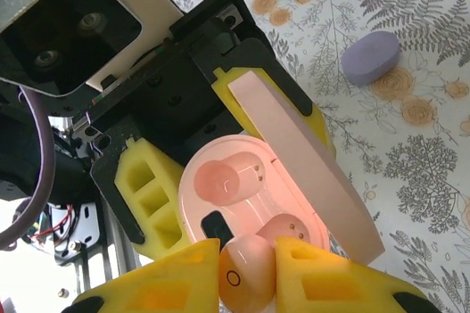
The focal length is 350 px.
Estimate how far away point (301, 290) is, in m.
0.065
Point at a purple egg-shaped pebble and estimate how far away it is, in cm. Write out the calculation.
Location: (375, 53)
Edge pixels: (344, 73), (398, 41)
Size in the image = √((398 - 344)² + (73 - 41)²) = 63 px
Physical size ≈ 5.9 cm
Distance = focal length × physical size / size in the image = 350 × 5.9 / 63 = 32.8 cm
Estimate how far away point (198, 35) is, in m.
0.141
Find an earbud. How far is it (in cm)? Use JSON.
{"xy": [246, 268], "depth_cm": 8.3}
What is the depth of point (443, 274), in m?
0.259
